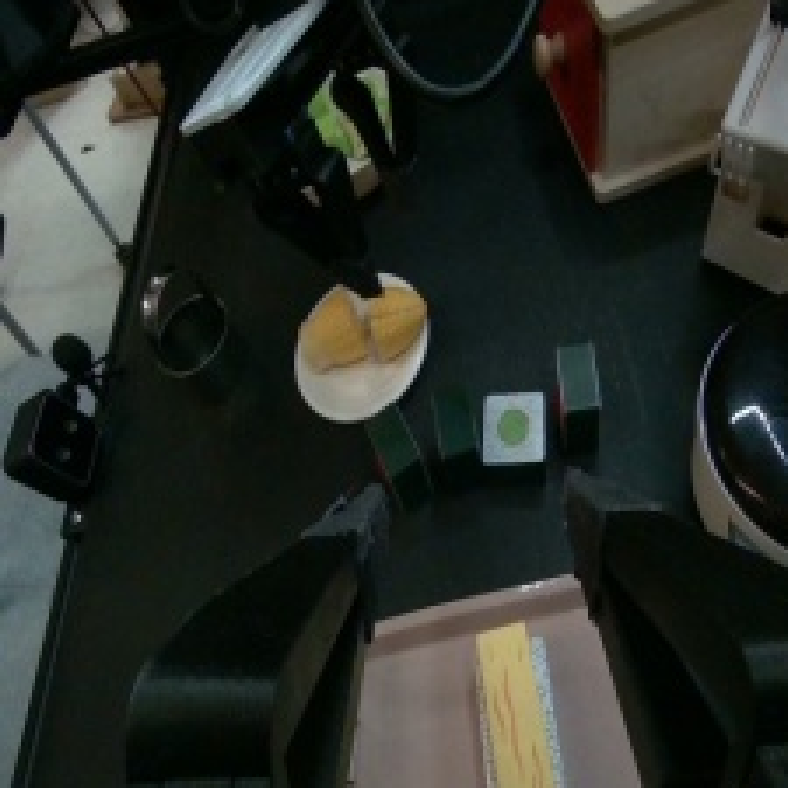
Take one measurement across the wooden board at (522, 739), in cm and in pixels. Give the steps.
Physical span ≈ 3.2 cm
Opposite edges: (484, 744), (554, 736)
Span in pixels = sqrt((554 - 484)^2 + (744 - 736)^2) = 70 px
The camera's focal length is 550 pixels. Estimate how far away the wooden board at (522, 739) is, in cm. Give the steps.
Distance = focal length * physical span / span in pixels = 550 * 3.2 / 70 = 25.1 cm
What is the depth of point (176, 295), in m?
0.387
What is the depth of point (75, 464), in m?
0.388
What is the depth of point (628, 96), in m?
0.370
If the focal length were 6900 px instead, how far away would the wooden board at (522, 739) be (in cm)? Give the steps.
Distance = focal length * physical span / span in pixels = 6900 * 3.2 / 70 = 315.4 cm
